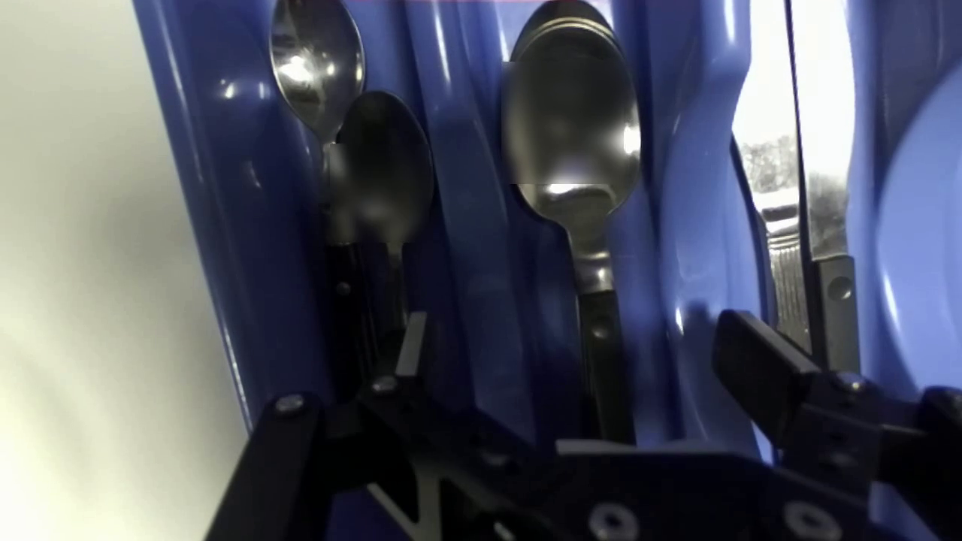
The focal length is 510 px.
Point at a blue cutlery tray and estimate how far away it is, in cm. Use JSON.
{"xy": [485, 256], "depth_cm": 16.5}
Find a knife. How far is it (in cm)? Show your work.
Location: (763, 126)
Opposite edges: (746, 178), (799, 175)
Size in pixels = √((799 - 746)² + (178 - 175)²) = 53 px
Physical size ≈ 1.6 cm
Distance = focal length · physical size / size in pixels = 510 · 1.6 / 53 = 15.4 cm
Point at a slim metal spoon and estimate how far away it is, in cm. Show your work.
Location: (382, 141)
Opposite edges: (357, 215), (430, 203)
Size in pixels = √((430 - 357)² + (215 - 203)²) = 74 px
Physical size ≈ 2.4 cm
Distance = focal length · physical size / size in pixels = 510 · 2.4 / 74 = 16.5 cm
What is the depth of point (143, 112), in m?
0.173
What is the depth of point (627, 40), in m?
0.152
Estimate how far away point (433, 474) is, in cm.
9.1
